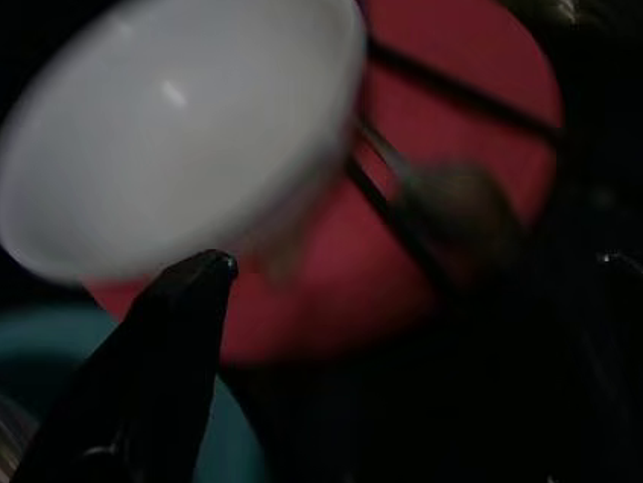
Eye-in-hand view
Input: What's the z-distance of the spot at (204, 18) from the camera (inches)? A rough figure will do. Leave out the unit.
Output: 10
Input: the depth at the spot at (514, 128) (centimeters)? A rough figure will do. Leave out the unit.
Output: 22
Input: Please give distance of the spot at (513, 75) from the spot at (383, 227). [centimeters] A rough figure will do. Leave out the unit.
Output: 8
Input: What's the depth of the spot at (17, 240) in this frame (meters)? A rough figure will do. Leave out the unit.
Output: 0.22
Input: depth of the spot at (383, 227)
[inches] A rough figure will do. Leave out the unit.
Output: 9
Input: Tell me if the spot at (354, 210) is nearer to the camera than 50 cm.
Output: yep
